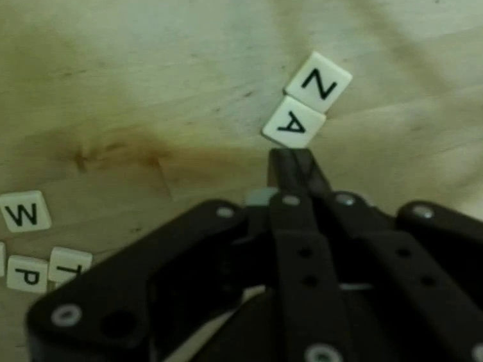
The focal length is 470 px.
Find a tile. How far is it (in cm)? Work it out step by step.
Position in the image: (320, 81)
Endpoints: (304, 104), (333, 62)
Size in the image = sqrt((333 - 304)^2 + (104 - 62)^2) = 51 px
Physical size: about 1.9 cm
Depth = focal length * physical size / size in the image = 470 * 1.9 / 51 = 17.5 cm
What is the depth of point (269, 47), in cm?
17.6
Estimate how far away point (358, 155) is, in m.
0.20
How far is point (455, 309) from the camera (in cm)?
7.9
